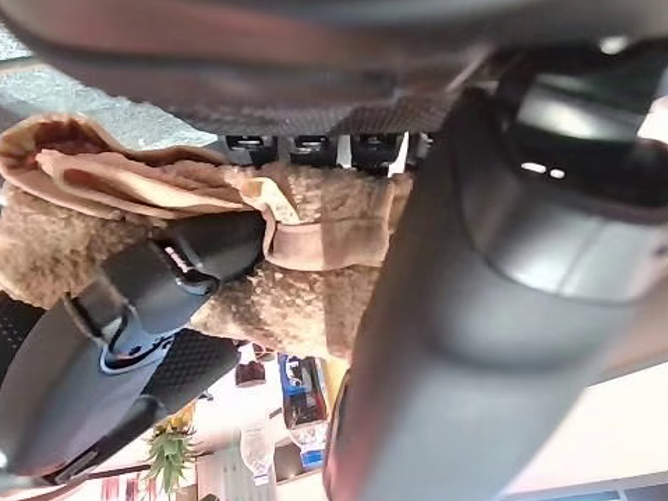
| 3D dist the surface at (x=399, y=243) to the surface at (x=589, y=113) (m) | 0.03 |
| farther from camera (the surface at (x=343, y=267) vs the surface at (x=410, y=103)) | surface at (x=343, y=267) |
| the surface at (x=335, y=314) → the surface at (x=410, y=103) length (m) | 0.08 |
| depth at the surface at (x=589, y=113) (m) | 0.05 |
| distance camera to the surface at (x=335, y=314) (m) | 0.13 |
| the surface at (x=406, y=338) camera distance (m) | 0.06 |
